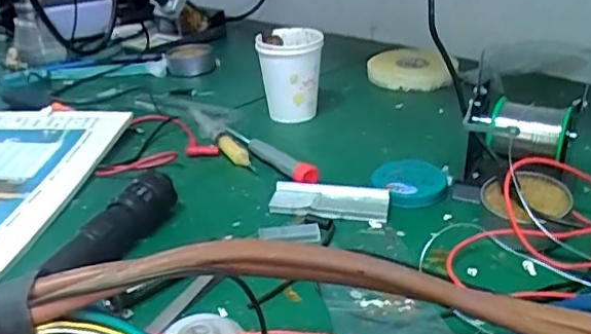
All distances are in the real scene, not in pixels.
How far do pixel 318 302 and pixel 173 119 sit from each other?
0.356 meters

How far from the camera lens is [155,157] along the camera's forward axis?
579 millimetres

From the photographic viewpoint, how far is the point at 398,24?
1002 millimetres

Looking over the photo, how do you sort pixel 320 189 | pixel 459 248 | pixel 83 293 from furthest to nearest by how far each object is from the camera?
pixel 320 189
pixel 459 248
pixel 83 293

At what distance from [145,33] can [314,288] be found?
2.469ft

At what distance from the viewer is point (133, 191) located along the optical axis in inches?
18.96

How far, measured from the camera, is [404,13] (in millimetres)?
997

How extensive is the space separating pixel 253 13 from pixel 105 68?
32.8 centimetres

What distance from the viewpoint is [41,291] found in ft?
0.910

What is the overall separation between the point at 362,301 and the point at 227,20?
797 millimetres

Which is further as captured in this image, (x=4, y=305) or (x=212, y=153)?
(x=212, y=153)

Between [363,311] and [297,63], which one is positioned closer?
[363,311]

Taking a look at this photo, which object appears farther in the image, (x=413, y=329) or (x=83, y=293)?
(x=413, y=329)

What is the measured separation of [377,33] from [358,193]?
55.5 cm

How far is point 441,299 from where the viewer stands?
31.4 centimetres

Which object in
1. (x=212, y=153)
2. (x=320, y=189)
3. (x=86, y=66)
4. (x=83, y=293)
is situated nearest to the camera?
(x=83, y=293)

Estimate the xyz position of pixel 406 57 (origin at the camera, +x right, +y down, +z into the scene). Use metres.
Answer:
(0.149, -0.148, 0.813)

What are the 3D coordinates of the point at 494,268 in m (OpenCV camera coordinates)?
(0.140, 0.071, 0.424)

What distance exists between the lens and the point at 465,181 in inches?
20.63

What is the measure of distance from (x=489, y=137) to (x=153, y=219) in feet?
0.940

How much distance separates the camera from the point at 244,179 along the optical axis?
562mm

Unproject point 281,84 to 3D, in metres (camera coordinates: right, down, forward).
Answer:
(-0.016, -0.091, 0.666)

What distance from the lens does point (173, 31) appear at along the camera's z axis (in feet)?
3.494
